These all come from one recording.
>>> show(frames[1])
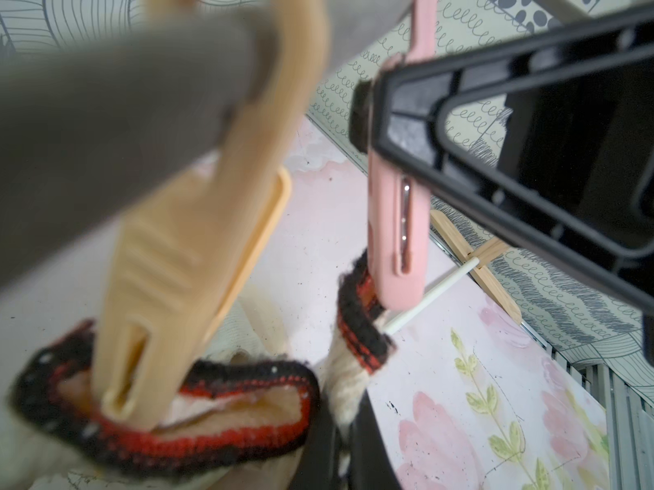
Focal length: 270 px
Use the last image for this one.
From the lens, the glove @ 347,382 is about seventy-seven millimetres away.
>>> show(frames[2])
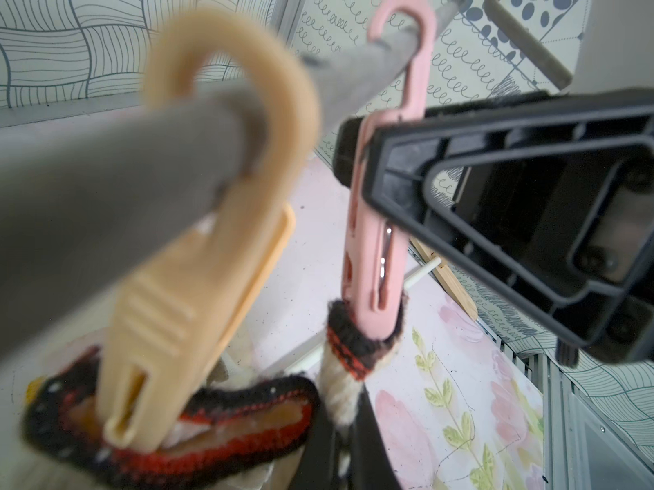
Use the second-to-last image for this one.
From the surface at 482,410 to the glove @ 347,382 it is three hundred thirty-four millimetres.
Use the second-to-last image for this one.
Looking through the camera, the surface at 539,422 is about three hundred thirty-six millimetres away.
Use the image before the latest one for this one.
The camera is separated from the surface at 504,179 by fifty-eight millimetres.
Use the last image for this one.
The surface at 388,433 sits two hundred ninety-nine millimetres from the camera.
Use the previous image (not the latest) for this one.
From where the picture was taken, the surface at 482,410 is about three hundred eighteen millimetres away.
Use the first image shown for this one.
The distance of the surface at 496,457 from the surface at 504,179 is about three hundred sixty-two millimetres.
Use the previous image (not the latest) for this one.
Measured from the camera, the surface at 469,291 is four hundred seventeen millimetres away.
